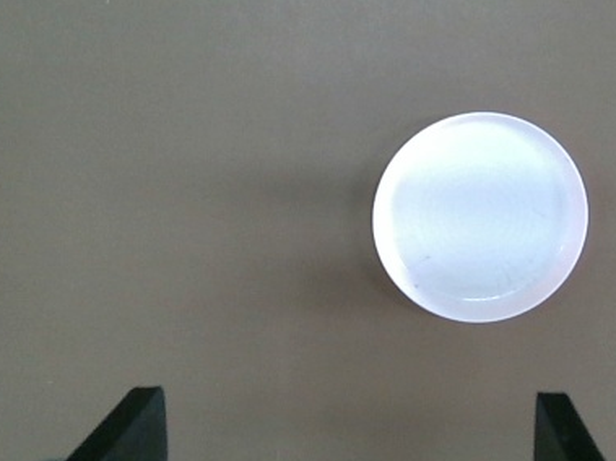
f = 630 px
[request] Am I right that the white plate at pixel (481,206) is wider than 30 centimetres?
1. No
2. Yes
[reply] 1
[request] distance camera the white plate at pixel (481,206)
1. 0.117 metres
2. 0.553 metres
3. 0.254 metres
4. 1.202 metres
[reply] 2
